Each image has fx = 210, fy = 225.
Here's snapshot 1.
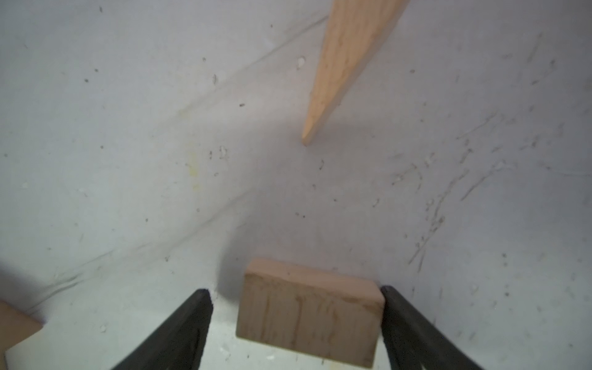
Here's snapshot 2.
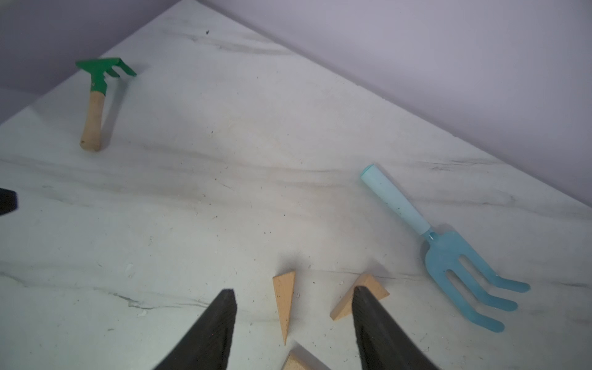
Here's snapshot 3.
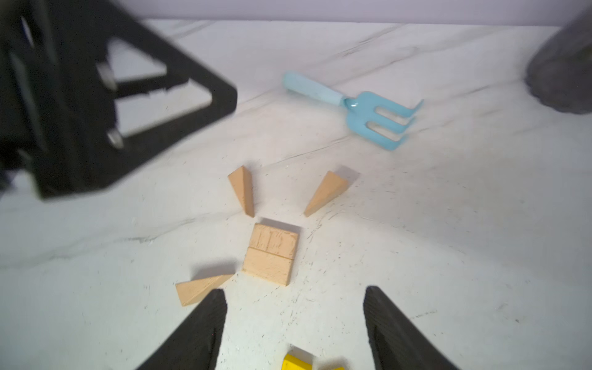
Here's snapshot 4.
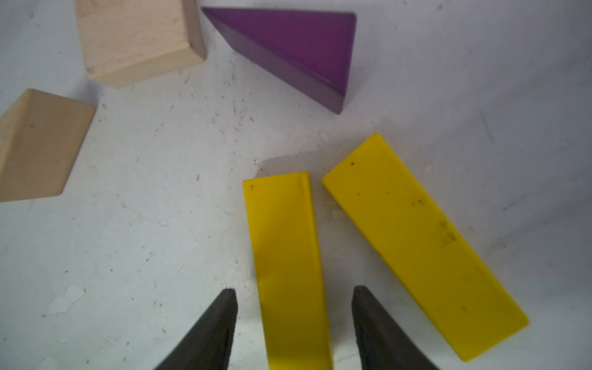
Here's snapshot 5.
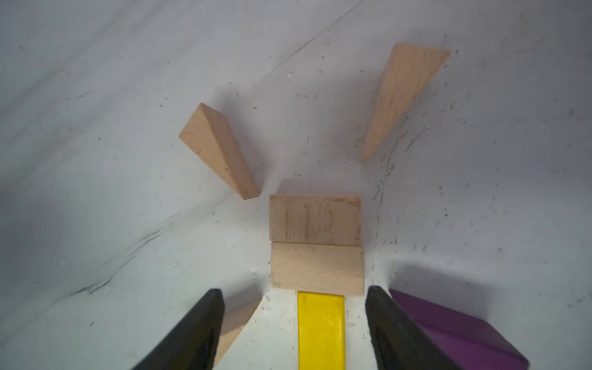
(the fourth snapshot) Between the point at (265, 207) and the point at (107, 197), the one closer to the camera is the point at (265, 207).
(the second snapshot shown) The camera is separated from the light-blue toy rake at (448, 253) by 258 millimeters.
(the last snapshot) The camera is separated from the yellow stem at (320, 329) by 142 millimeters.
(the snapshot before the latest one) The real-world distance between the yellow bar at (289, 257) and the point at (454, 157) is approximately 88 millimeters.
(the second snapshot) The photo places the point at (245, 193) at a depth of 296 millimeters.
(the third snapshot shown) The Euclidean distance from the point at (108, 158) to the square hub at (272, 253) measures 204 millimeters.
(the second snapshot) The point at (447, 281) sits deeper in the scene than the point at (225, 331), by 166 millimeters.
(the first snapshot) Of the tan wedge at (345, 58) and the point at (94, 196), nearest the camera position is the tan wedge at (345, 58).
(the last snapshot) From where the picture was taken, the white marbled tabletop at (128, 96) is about 189 millimeters away.
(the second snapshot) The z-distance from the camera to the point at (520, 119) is 282 millimeters.
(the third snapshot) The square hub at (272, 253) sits 265 millimeters from the camera.
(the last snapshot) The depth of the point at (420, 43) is 141 millimeters.
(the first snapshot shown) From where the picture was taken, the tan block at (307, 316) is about 92 millimeters away.
